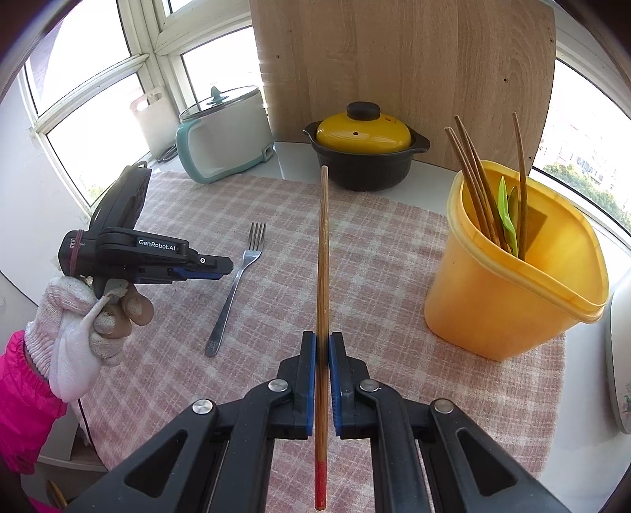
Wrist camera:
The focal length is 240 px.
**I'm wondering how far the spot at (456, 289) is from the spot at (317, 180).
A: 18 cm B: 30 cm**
B

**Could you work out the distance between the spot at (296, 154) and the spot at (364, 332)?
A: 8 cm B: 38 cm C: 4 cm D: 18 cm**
B

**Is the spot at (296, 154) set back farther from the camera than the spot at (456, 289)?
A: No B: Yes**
B

